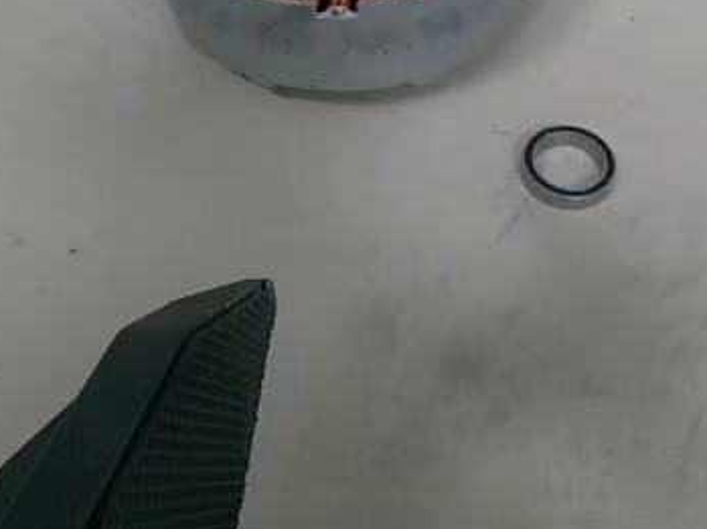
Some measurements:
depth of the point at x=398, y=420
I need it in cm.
Approximately 14.1 cm
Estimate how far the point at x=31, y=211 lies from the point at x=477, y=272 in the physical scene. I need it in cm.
Approximately 8.9 cm
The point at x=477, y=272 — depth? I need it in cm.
Approximately 15.5 cm
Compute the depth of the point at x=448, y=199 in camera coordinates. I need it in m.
Approximately 0.165 m
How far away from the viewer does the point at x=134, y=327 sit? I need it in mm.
Approximately 83 mm
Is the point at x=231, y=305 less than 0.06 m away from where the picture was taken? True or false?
False
